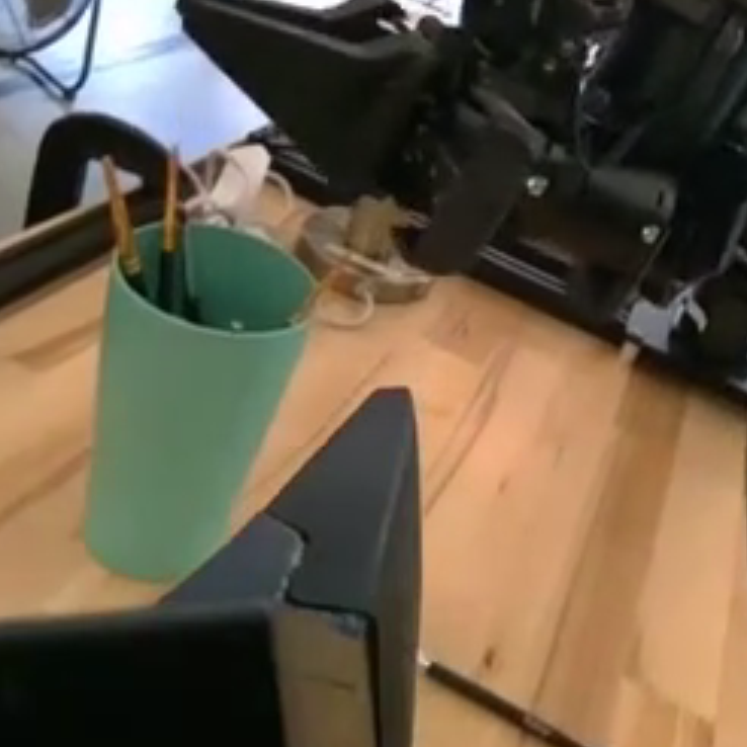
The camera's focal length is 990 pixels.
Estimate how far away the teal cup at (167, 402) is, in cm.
35.9
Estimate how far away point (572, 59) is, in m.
0.352
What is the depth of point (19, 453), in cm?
43.1
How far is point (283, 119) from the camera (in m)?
0.331
